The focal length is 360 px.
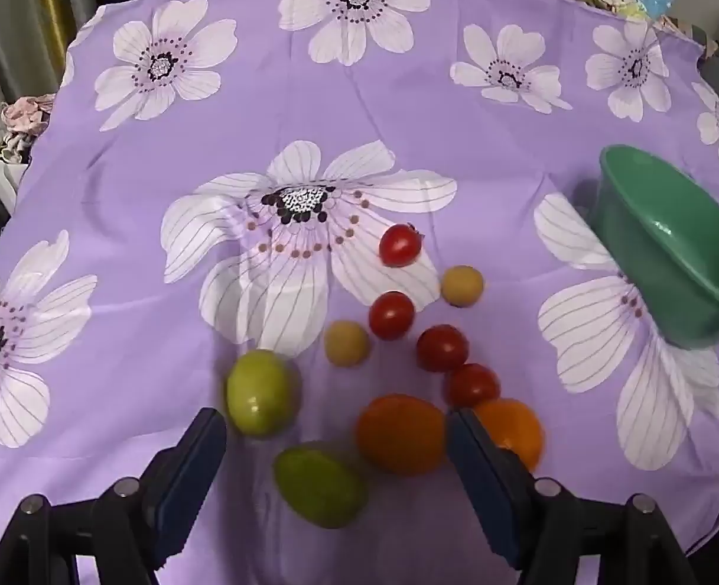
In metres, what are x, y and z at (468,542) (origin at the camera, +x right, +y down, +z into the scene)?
(0.056, 0.120, 0.141)

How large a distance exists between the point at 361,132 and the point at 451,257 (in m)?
0.191

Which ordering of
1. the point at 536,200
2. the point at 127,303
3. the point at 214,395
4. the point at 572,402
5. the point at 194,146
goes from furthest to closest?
the point at 194,146 > the point at 536,200 > the point at 127,303 > the point at 572,402 > the point at 214,395

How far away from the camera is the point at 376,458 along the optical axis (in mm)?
147

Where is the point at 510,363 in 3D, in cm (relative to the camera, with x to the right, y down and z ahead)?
(9.4, 4.2, 20.8)

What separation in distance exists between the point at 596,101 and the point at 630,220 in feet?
1.869

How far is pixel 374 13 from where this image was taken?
460 millimetres

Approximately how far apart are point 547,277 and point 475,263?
0.184 feet

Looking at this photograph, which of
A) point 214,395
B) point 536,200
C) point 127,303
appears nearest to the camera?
point 214,395

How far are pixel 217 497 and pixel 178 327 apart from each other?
102 millimetres

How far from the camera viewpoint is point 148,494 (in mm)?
62

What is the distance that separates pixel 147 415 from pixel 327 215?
7.07 inches

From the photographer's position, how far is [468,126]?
0.387 metres

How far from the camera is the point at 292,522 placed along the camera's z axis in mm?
146

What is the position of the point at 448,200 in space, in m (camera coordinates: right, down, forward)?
(0.069, -0.072, 0.270)

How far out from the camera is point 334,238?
0.855ft

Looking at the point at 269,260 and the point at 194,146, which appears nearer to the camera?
the point at 269,260

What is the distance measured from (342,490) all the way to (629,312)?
0.218 m

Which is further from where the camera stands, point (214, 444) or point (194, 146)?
point (194, 146)

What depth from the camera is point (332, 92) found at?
436 millimetres

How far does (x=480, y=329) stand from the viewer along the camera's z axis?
224 millimetres

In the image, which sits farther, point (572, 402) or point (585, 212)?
point (585, 212)

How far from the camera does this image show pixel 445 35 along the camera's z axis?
488 millimetres
